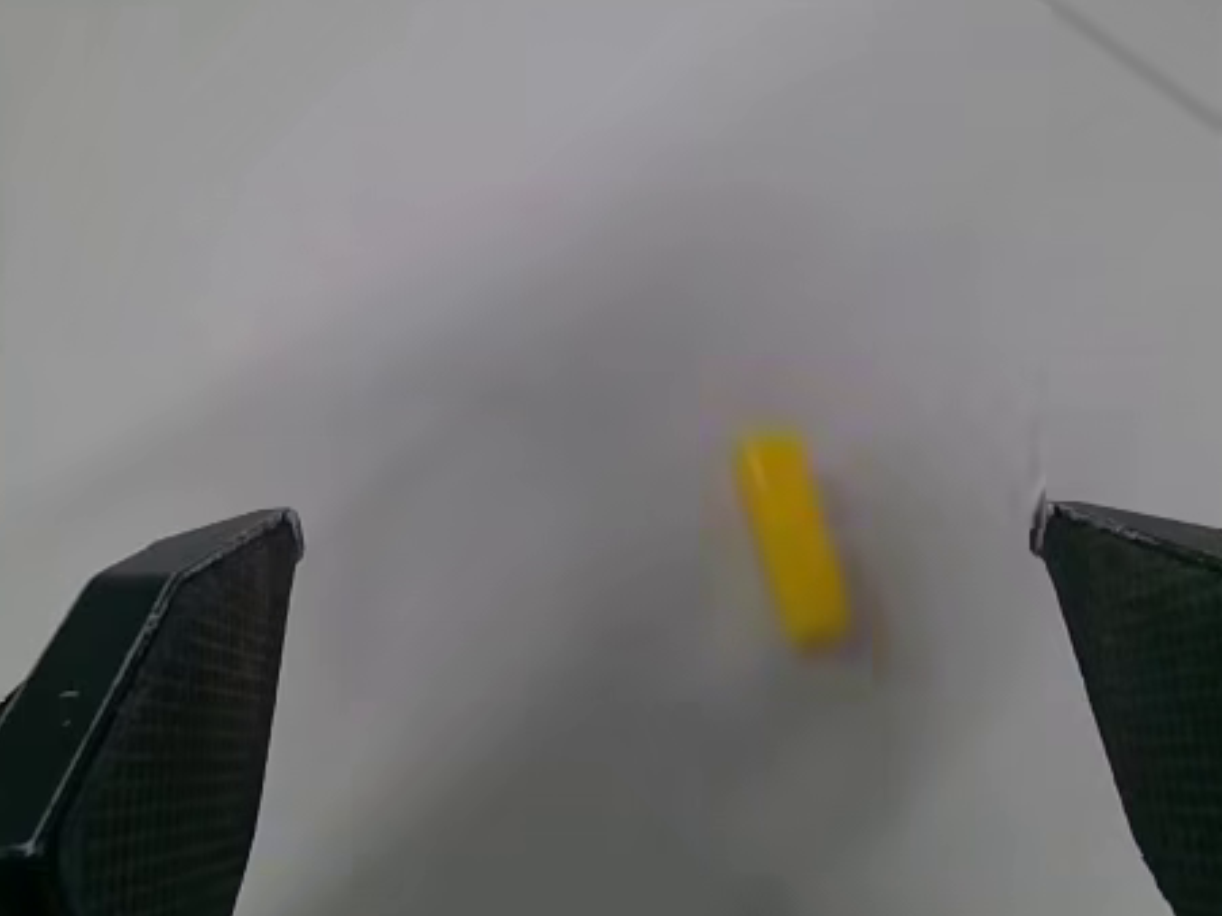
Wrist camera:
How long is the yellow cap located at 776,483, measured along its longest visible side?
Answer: 3.8 centimeters
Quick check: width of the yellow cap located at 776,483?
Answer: 1.2 centimeters
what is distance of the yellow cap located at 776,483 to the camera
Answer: 18.0 centimeters
